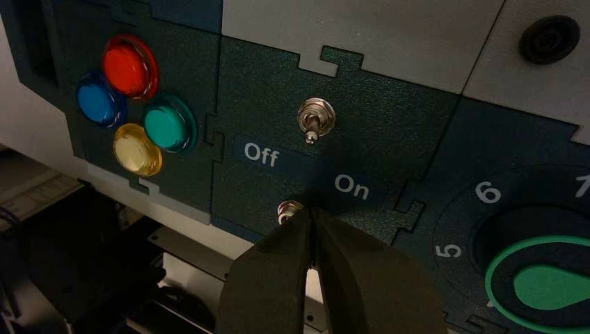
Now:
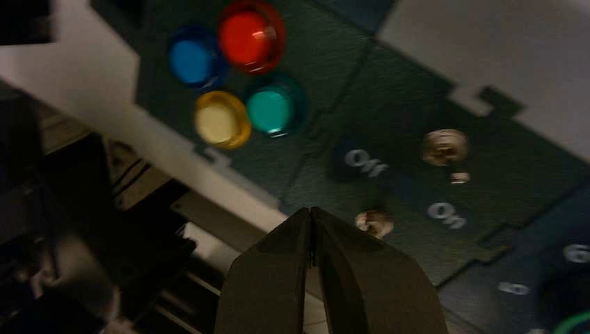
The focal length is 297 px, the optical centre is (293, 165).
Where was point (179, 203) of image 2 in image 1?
[156, 235]
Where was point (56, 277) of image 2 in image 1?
[16, 315]
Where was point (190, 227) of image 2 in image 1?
[165, 256]
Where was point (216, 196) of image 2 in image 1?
[168, 221]
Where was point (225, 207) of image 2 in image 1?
[177, 230]
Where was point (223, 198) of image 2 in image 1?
[174, 222]
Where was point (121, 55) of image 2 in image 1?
hidden
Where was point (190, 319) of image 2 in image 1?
out of view
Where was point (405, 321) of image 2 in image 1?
on the gripper
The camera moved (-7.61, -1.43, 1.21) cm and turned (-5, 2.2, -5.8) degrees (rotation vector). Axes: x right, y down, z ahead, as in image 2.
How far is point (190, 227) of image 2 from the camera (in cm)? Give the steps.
Same point in image 1: (165, 256)
Lens distortion: small
Without the rotation = (165, 256) rotated by (5, -2.2, 5.8) degrees = (147, 216)
Parallax in x = 147 - 190 = -43 px
Pixels from centre = 147 - 293 = -146 px
Depth = (focal length × move right - pixels from centre × move ahead) / parallax = (297 × (-7.61) - (-146) × 1.21) / (-43) = (-2260.17 - (-176.66)) / (-43) = -2083.51 / (-43) = 48.5 cm
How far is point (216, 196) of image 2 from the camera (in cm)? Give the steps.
Same point in image 1: (168, 221)
Lens distortion: small
Without the rotation = (168, 221) rotated by (5, -2.2, 5.8) degrees = (152, 182)
Parallax in x = 152 - 216 = -64 px
Pixels from centre = 152 - 293 = -141 px
Depth = (focal length × move right - pixels from centre × move ahead) / parallax = (297 × (-7.61) - (-141) × 1.21) / (-64) = (-2260.17 - (-170.61)) / (-64) = -2089.56 / (-64) = 32.6 cm
